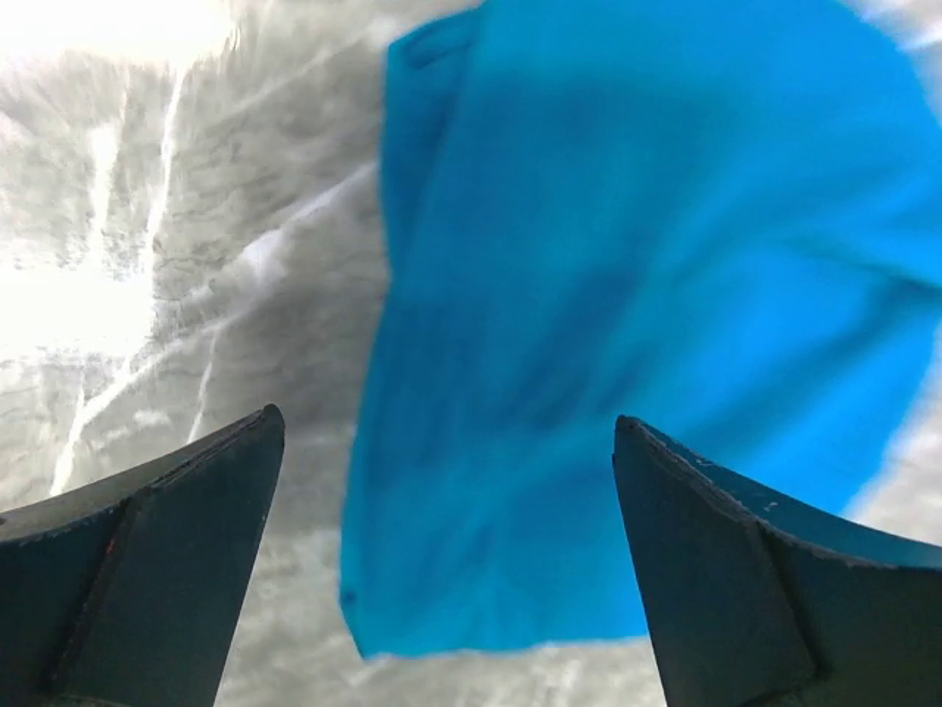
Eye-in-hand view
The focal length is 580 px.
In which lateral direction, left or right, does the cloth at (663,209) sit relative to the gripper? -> right
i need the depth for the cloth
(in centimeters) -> 17.9
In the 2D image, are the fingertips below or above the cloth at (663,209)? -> below
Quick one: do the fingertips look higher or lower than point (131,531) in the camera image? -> higher
